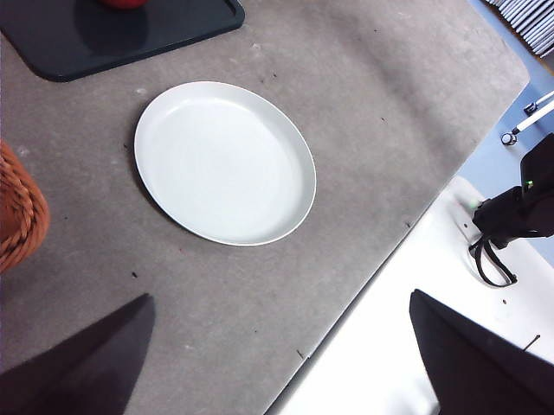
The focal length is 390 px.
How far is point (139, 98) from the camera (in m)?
0.39
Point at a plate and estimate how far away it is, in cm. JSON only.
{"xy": [223, 162], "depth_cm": 40.4}
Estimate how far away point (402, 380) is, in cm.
39.3
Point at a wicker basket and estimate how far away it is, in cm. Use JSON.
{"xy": [23, 207], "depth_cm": 24.9}
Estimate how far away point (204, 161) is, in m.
0.39
